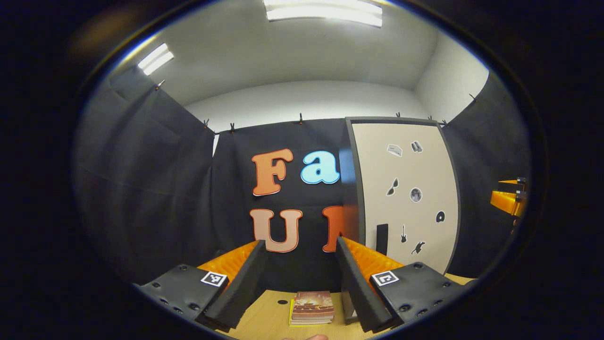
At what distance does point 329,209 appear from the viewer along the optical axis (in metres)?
0.736

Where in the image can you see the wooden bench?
(269, 316)

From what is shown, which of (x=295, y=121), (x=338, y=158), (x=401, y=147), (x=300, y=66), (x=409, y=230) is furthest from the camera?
(x=300, y=66)

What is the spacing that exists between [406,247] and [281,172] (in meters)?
0.757

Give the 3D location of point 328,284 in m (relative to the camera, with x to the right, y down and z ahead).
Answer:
(0.156, 0.734, 0.624)

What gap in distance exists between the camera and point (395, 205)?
0.332 m

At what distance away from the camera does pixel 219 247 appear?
0.755m

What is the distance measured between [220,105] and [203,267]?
270.9 centimetres

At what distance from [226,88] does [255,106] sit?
2.956ft

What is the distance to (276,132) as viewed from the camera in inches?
40.38

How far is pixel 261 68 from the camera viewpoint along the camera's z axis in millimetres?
1728

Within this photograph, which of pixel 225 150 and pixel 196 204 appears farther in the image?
pixel 225 150

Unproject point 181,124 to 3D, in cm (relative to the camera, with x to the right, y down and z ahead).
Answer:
(-79.0, -35.0, 72.1)

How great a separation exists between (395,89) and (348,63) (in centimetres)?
95.1

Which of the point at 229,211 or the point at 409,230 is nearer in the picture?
the point at 409,230

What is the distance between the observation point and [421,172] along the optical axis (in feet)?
1.131

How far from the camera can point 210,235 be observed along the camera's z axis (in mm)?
742

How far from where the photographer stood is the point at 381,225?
320 millimetres

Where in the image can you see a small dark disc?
(282, 301)
